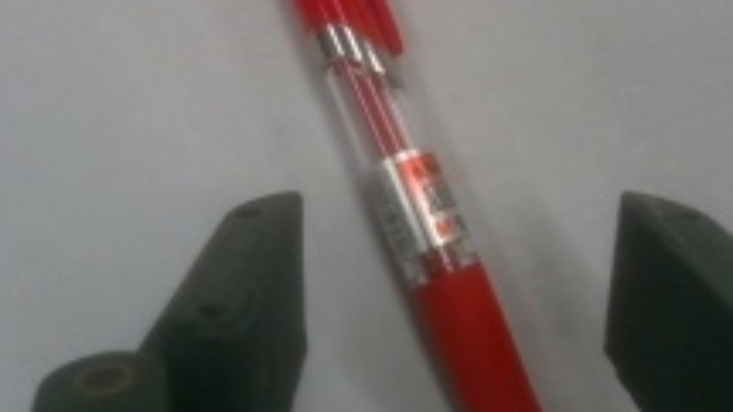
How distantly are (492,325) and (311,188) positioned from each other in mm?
37

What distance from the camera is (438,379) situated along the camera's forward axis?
118mm

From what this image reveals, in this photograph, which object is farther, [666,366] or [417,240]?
[417,240]

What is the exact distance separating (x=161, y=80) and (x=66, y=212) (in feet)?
0.089

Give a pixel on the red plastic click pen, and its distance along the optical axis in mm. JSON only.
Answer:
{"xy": [404, 188], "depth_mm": 112}

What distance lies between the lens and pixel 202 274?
77 millimetres

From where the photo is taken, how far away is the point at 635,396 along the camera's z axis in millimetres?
89

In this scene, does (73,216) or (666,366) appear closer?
(666,366)

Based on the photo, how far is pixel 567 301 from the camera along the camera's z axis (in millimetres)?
119

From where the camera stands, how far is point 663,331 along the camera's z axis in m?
0.081

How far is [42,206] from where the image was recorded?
0.405 ft

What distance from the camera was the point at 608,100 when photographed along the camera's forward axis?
12.3 centimetres

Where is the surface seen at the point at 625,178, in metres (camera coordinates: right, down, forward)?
(0.043, -0.005, 0.121)

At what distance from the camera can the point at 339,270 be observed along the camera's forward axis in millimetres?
121

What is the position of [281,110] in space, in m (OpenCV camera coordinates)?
(-0.014, -0.016, 0.124)

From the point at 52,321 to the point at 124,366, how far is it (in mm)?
63

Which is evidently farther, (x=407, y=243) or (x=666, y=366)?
(x=407, y=243)

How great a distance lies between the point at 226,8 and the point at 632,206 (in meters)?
0.076
